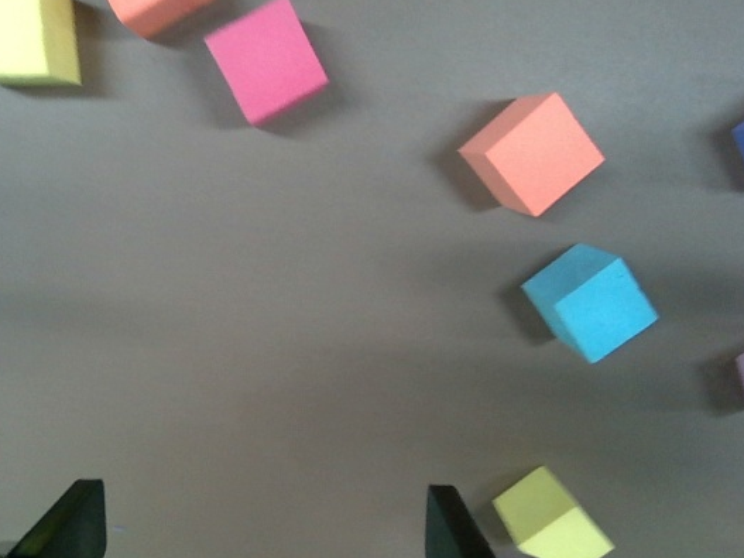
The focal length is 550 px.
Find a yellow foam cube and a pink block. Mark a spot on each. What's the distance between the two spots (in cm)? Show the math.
Yellow foam cube: pixel (9, 31), depth ~ 34.7 cm
Pink block: pixel (263, 52), depth ~ 35.2 cm
Gap across the image ~ 16.3 cm
Depth gap = 35.2 - 34.7 = 0.5 cm
Distance = sqrt(gap across the image**2 + depth gap**2) = sqrt(16.3**2 + 0.5**2) = 16.3 cm
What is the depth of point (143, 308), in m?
0.464
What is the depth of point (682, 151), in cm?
43.3
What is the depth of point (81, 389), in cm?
48.6
